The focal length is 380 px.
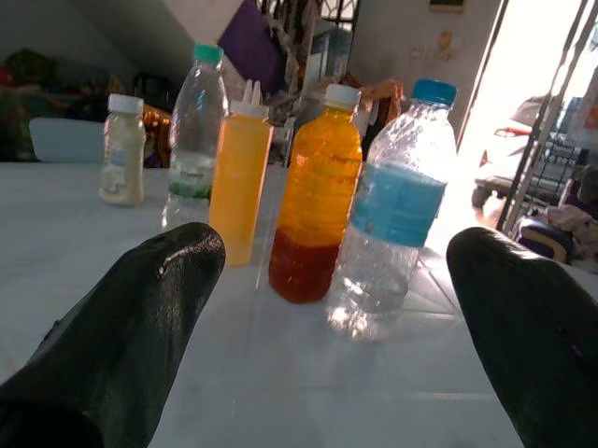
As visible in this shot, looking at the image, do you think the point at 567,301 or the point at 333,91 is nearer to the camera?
the point at 567,301

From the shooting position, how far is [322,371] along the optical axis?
27.3 cm

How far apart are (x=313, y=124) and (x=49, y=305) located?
248 millimetres

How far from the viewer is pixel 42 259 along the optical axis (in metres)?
0.34

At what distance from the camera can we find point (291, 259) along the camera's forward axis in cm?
33.4

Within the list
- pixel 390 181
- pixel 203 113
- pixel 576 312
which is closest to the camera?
pixel 576 312

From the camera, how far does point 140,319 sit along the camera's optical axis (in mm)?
61

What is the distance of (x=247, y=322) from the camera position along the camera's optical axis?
1.026ft

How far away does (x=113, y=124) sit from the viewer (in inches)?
17.81

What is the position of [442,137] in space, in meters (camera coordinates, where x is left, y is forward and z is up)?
(-0.104, 0.271, 0.060)

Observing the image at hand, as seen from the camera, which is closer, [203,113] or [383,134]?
[383,134]

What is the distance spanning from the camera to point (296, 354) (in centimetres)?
28.6

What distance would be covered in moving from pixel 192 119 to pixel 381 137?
0.681 ft

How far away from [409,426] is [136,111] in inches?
17.71

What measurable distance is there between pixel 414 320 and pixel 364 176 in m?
0.16

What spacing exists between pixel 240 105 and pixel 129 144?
7.90 inches

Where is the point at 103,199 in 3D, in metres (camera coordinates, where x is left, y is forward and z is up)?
(0.265, 0.512, 0.030)

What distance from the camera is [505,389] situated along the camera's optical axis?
0.08m

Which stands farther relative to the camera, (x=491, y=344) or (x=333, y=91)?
(x=333, y=91)

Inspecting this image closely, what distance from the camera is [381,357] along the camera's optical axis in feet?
1.00

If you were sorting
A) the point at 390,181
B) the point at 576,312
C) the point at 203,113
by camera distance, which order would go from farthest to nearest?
the point at 203,113 → the point at 390,181 → the point at 576,312

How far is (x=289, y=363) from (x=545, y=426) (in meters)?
0.23

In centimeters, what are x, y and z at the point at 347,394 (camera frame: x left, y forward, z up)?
(-3.3, 25.4, -11.7)
